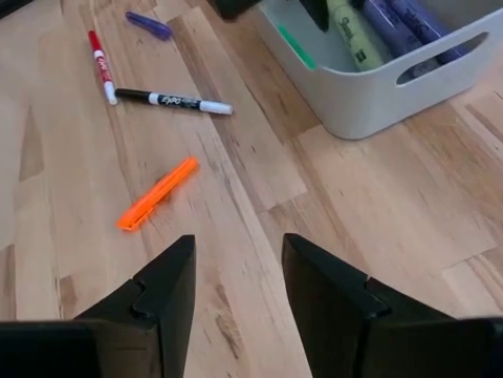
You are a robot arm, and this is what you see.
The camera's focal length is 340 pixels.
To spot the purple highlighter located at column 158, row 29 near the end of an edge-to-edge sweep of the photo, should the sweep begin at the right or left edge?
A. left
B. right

B.

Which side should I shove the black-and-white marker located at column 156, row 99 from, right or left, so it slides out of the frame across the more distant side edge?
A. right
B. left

B.

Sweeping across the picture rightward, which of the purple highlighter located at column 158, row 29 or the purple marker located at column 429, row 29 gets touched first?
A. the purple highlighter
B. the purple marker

A.

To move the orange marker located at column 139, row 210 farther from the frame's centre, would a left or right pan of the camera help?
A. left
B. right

B.

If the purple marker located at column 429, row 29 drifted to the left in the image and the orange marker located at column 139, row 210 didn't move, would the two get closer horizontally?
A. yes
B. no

A.

